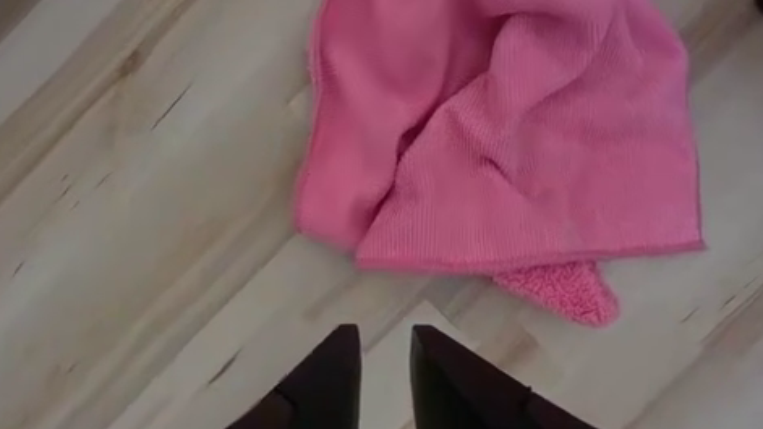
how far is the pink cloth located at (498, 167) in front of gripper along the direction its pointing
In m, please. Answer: 0.152 meters
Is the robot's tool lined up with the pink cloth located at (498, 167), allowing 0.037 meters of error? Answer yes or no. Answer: no
